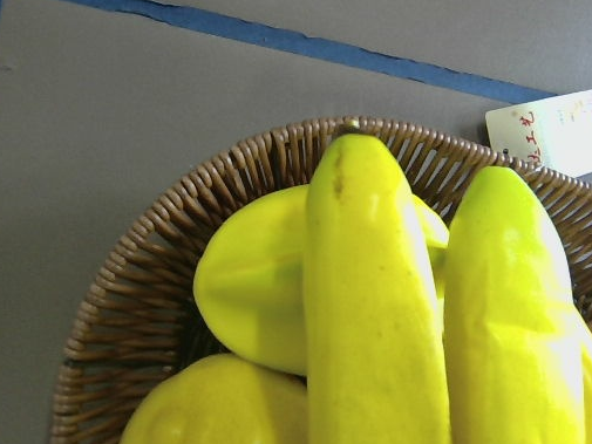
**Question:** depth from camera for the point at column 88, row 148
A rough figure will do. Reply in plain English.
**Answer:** About 23cm from the camera.

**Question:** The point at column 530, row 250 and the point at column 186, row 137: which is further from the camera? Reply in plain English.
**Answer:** That's the point at column 186, row 137.

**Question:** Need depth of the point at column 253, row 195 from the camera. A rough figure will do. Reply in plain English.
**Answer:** Maybe 21cm.

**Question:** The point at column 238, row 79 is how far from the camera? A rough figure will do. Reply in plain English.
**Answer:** Approximately 24cm.

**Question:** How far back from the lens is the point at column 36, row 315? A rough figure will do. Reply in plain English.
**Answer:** Around 22cm.

